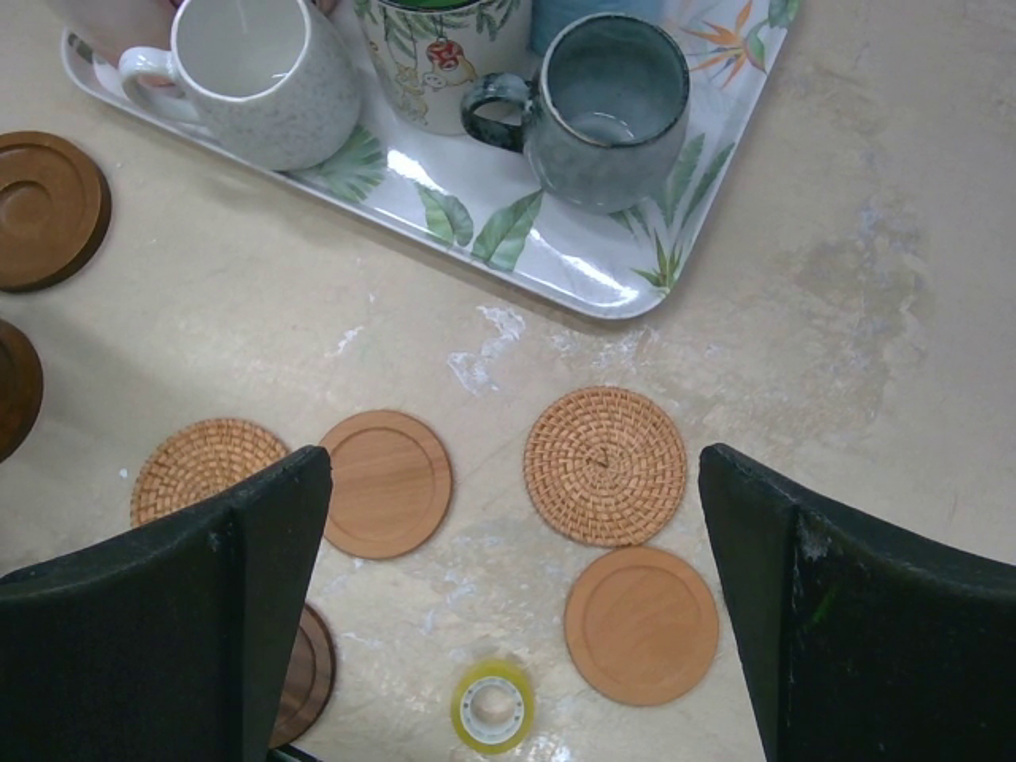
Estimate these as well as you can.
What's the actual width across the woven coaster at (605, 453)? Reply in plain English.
Probably around 9.9 cm.
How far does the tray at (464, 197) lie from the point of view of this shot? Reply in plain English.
The depth is 41.0 cm.
